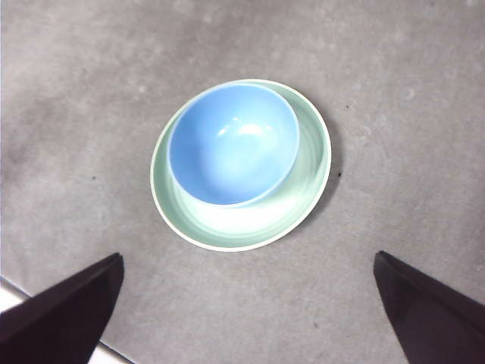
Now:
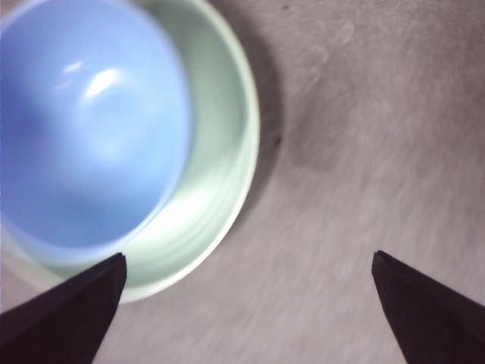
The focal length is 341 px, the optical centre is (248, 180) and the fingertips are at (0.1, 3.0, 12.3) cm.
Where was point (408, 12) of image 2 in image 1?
[417, 113]
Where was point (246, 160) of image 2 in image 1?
[321, 180]
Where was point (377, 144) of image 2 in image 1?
[401, 179]
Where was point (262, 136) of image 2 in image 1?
[330, 169]
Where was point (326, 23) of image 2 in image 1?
[370, 116]
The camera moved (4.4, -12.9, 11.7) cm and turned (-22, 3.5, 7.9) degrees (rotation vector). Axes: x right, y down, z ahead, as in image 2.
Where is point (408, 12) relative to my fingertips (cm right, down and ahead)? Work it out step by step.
In image 1: (417, 113)
Lens distortion: small
Without the rotation = (417, 113) rotated by (22, -3.5, -7.9) degrees = (398, -64)
Parallax in y = -64 - 12 = -76 px
Pixels from centre = -64 - 180 = -244 px
Depth = (focal length * move down - pixels from centre * move ahead) / parallax = (341 * (-12.9) - (-244) * 11.7) / (-76) = (-4398.9 - (-2854.8)) / (-76) = -1544.1 / (-76) = 20.3 cm
Right of the camera = (x - centre x) * depth / focal length = (408 - 248) * 20.3 / 341 = 9.5 cm
Down from the camera = (y - centre y) * depth / focal length = (12 - 180) * 20.3 / 341 = -10.0 cm
Offset = (right, down, depth) - fingertips = (9.5, -10.0, 20.3) - (0.1, 3.0, 12.3) = (9.4, -13.0, 8.0) cm
Between the fingers? no
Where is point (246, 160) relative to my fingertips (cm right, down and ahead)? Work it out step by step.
In image 1: (321, 180)
Lens distortion: small
Without the rotation = (321, 180) rotated by (22, -3.5, -7.9) degrees = (294, 34)
Parallax in y = 34 - 160 = -126 px
Pixels from centre = 34 - 180 = -146 px
Depth = (focal length * move down - pixels from centre * move ahead) / parallax = (341 * (-12.9) - (-146) * 11.7) / (-126) = (-4398.9 - (-1708.2)) / (-126) = -2690.7 / (-126) = 21.4 cm
Right of the camera = (x - centre x) * depth / focal length = (246 - 248) * 21.4 / 341 = -0.1 cm
Down from the camera = (y - centre y) * depth / focal length = (160 - 180) * 21.4 / 341 = -1.3 cm
Offset = (right, down, depth) - fingertips = (-0.1, -1.3, 21.4) - (0.1, 3.0, 12.3) = (-0.2, -4.3, 9.1) cm
Between the fingers? no
